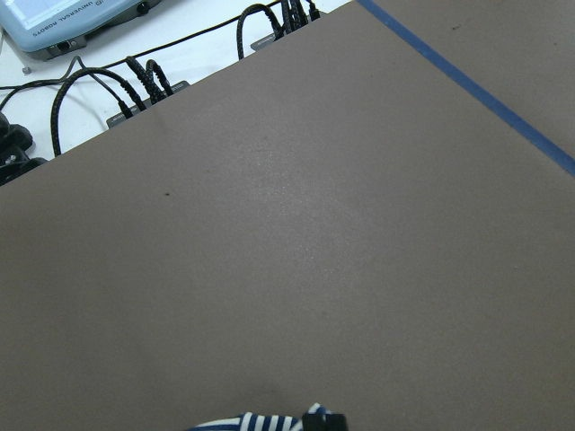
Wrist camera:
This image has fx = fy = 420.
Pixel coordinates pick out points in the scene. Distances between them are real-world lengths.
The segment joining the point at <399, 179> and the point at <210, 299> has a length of 136 millimetres.
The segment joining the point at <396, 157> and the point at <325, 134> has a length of 50 millimetres.
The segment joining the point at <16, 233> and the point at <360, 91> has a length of 251 millimetres.
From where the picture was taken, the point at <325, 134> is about 283 millimetres away.
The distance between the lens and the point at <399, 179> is 260 millimetres.
